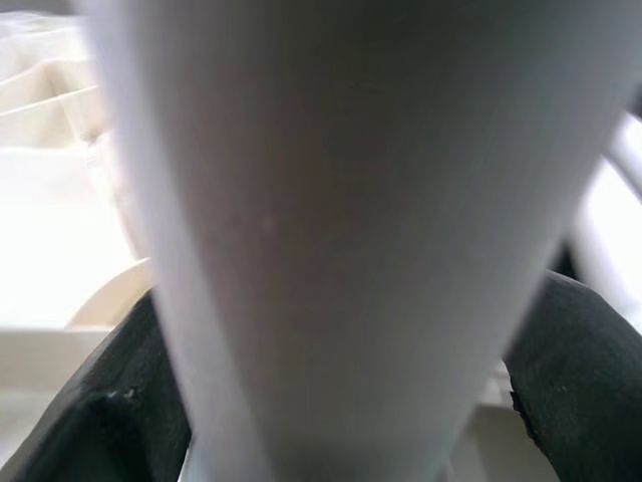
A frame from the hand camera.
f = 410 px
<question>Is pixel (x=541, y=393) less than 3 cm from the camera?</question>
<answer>no</answer>
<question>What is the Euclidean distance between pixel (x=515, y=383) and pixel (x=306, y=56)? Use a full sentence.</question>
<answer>The Euclidean distance from pixel (x=515, y=383) to pixel (x=306, y=56) measures 6.9 cm.</answer>
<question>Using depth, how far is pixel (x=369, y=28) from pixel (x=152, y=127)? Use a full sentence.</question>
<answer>The real-world distance between pixel (x=369, y=28) and pixel (x=152, y=127) is approximately 4.1 cm.</answer>
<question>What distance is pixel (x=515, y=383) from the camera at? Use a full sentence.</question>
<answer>Relative to the camera, pixel (x=515, y=383) sits at a depth of 7.6 cm.</answer>
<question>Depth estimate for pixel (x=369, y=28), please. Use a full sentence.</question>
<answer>The estimated depth of pixel (x=369, y=28) from the camera is 6.8 cm.</answer>
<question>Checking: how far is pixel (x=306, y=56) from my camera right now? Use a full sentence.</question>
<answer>Relative to the camera, pixel (x=306, y=56) sits at a depth of 6.6 cm.</answer>
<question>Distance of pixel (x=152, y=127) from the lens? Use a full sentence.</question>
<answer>Looking through the camera, pixel (x=152, y=127) is about 7.2 cm away.</answer>
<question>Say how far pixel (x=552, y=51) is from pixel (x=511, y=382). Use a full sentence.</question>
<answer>distance from pixel (x=552, y=51) to pixel (x=511, y=382) is roughly 5.9 cm</answer>
